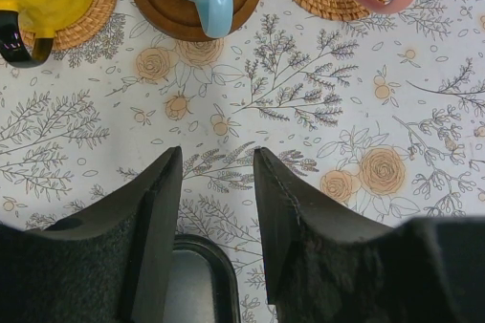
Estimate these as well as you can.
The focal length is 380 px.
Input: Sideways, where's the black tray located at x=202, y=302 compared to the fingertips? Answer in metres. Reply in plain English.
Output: The sideways correction needed to align the end effector with the black tray located at x=202, y=302 is 0.012 m left.
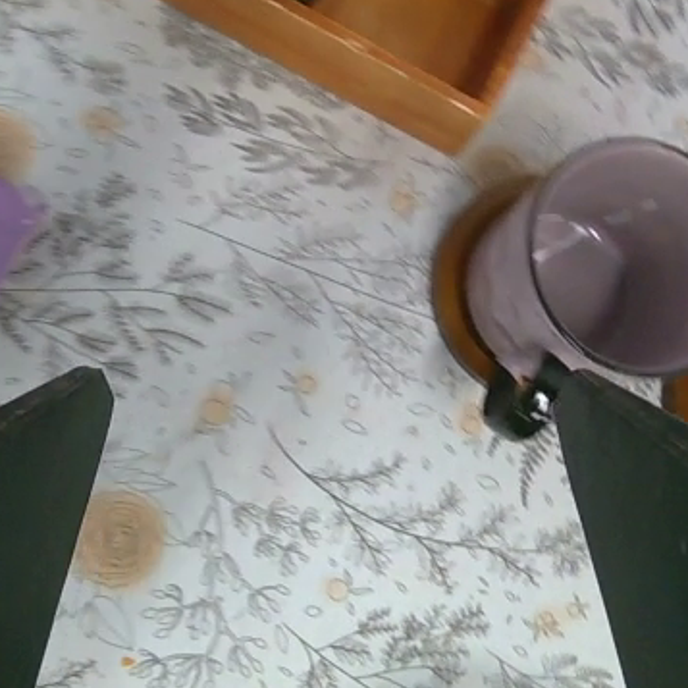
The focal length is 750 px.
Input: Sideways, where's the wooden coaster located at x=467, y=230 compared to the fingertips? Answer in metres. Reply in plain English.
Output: The sideways correction needed to align the end effector with the wooden coaster located at x=467, y=230 is 0.060 m right.
